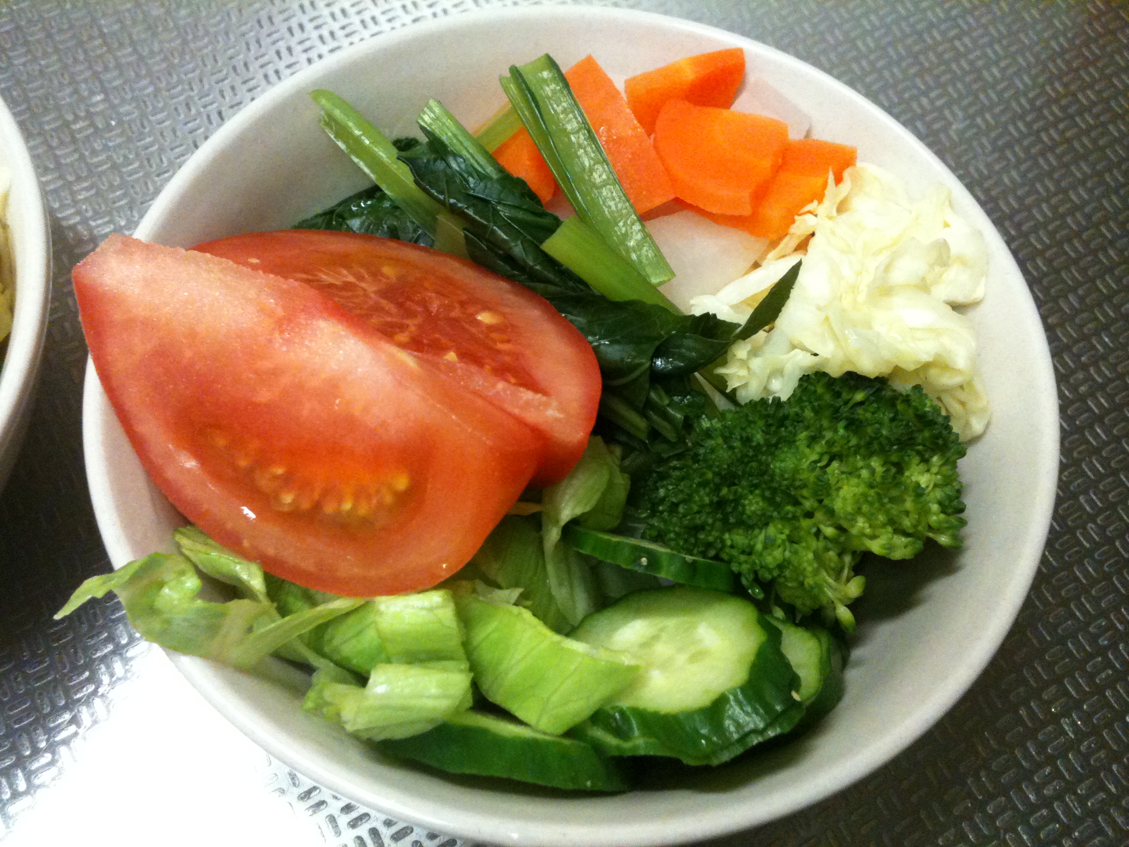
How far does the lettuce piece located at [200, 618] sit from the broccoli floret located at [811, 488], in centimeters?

It comes to 8.8 cm.

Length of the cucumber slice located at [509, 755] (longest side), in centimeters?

Roughly 3.3 cm.

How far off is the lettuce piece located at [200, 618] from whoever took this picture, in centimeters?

Its depth is about 15.8 cm.

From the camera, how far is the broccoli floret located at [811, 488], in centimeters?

It's 17.3 cm away.

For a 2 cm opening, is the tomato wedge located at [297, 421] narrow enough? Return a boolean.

false

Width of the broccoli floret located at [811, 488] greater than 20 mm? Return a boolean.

true

